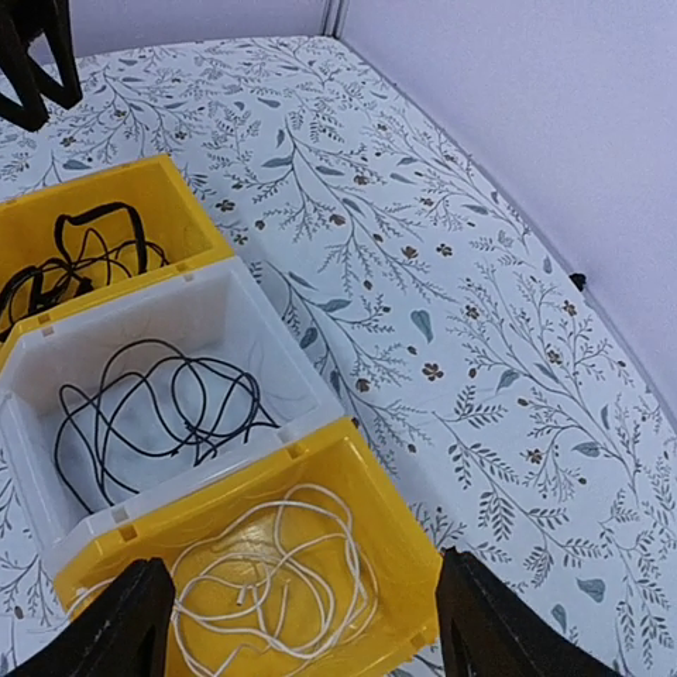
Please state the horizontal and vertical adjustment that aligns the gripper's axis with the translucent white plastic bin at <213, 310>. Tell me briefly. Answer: You'd move 5.2 cm left and 2.8 cm down.
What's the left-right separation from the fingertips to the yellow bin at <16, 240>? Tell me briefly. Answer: For the yellow bin at <16, 240>: 20.8 cm left.
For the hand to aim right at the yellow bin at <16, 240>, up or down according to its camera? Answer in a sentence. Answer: Shift up, then it points at the yellow bin at <16, 240>.
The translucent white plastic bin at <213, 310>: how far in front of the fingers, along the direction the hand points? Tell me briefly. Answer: The translucent white plastic bin at <213, 310>: 22.0 cm.
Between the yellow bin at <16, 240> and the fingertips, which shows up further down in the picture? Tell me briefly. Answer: In the picture, the fingertips appear further down.
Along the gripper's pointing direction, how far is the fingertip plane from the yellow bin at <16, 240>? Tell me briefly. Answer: The yellow bin at <16, 240>: 25.3 cm.
